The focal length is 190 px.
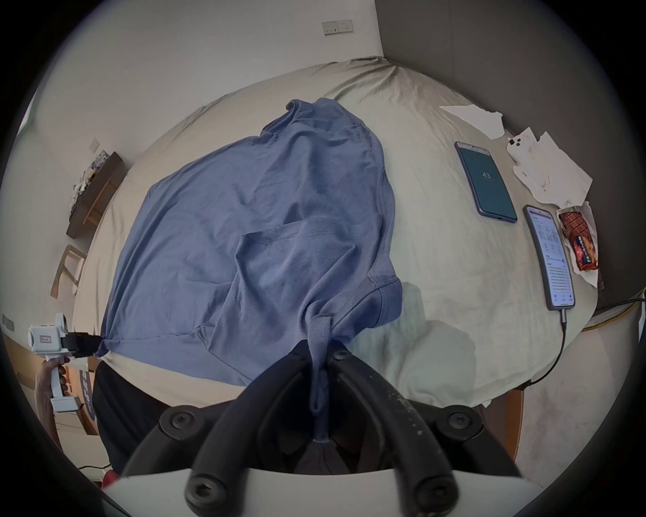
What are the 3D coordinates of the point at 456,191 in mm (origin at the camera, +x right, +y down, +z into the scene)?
(184, -94, 212)

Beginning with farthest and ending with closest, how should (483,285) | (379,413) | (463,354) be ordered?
(483,285), (463,354), (379,413)

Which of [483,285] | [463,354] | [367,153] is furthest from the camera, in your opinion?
[367,153]

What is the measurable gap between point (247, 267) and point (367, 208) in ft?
0.522

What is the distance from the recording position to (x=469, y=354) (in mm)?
137

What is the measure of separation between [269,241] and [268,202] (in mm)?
83

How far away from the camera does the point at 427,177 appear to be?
0.751ft

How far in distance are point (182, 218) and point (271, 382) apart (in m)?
0.386

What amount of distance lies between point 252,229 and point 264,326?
13.3 centimetres

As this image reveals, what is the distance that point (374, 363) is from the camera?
15.8 centimetres

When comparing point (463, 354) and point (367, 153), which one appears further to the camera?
point (367, 153)

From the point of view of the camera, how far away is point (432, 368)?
14.2 cm

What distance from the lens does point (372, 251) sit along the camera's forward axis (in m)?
0.193

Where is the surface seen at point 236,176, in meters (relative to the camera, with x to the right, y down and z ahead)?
(-0.166, -0.159, 0.321)

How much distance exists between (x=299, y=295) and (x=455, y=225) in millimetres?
199

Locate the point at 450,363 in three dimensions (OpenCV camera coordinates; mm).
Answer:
(122, 100, 139)

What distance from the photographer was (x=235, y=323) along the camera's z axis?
18.9cm

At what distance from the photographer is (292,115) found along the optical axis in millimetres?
346

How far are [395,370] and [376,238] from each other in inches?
5.34

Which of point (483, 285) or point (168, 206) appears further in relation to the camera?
point (168, 206)

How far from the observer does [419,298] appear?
0.174 metres

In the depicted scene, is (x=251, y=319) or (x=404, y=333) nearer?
(x=404, y=333)

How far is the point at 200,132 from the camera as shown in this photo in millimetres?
555
